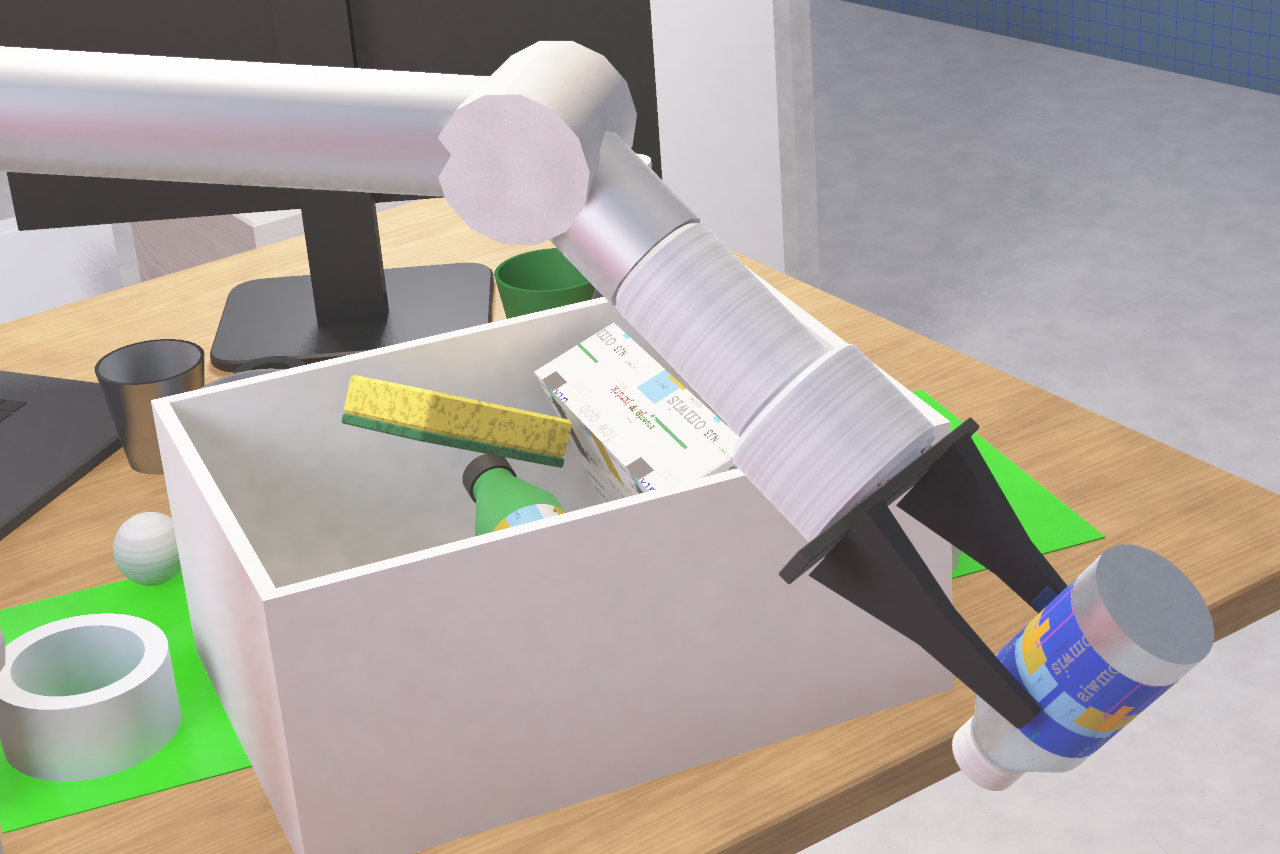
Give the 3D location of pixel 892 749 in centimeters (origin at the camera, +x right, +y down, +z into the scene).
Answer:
(13.9, 17.7, 125.6)

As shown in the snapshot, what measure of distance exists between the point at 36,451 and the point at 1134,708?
3.319ft

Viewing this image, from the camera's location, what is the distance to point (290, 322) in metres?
1.828

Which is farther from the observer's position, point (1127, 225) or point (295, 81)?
point (1127, 225)

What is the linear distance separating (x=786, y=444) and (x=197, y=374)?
0.821 meters

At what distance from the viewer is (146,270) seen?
3.360m

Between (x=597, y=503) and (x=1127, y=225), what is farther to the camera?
(x=1127, y=225)

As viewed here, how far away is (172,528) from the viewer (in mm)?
1461

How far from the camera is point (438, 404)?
1.250 metres

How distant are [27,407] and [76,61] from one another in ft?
2.823

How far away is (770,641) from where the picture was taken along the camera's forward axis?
4.064 feet

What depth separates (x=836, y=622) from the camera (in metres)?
1.252

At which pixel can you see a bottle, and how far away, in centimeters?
(1090, 666), 83.3 centimeters

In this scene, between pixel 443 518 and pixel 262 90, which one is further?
pixel 443 518

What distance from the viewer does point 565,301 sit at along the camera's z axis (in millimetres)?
1679

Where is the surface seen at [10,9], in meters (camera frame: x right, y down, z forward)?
(-0.473, -0.314, 1.720)

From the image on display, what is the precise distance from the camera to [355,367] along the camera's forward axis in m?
1.358

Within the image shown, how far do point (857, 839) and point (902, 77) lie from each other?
2.874m
